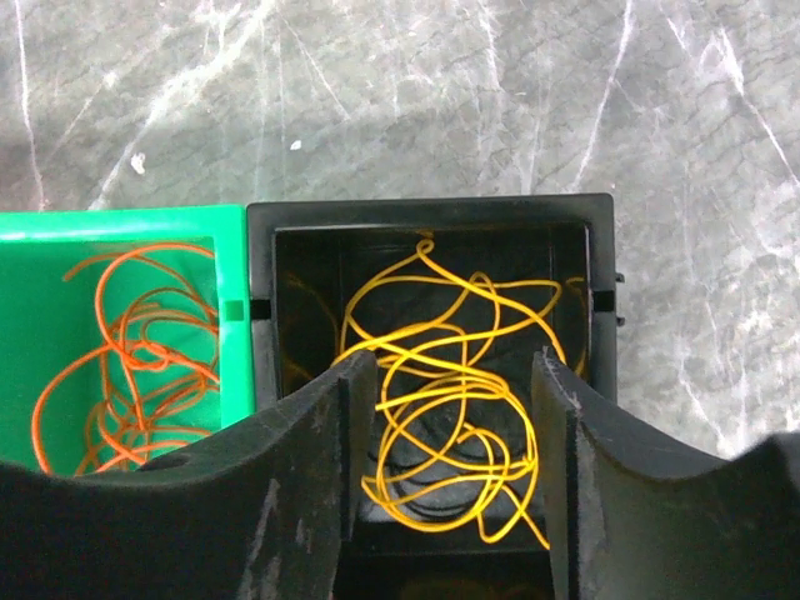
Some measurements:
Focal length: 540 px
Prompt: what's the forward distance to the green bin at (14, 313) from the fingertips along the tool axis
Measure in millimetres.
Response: 48 millimetres

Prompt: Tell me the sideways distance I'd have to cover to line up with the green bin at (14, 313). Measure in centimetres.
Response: 17.5 centimetres to the left

